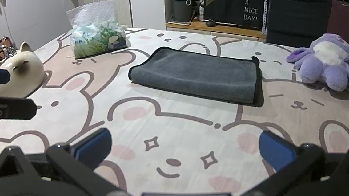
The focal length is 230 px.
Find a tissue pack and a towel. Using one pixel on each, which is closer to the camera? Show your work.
Tissue pack: pixel (99, 41), depth ≈ 66.6 cm
Towel: pixel (197, 75), depth ≈ 55.1 cm
Depths: 55.1 < 66.6
Closer to the camera: towel
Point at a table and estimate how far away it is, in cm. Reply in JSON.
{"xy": [186, 122], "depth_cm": 42.8}
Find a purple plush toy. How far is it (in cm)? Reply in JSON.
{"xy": [329, 62], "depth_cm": 48.5}
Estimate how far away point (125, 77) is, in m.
0.57
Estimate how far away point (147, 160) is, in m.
0.35
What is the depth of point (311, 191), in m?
0.05
